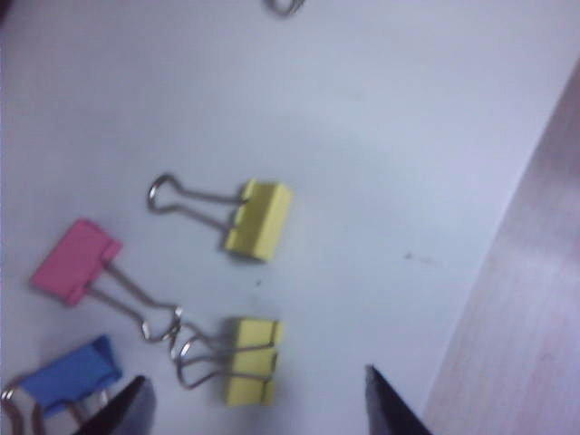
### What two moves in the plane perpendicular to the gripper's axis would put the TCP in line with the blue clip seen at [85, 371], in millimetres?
58 mm left / 27 mm down

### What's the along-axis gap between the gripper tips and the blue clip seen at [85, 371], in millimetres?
26 mm

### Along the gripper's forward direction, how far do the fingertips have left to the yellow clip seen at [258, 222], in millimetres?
54 mm

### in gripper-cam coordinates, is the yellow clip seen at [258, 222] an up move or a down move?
Up

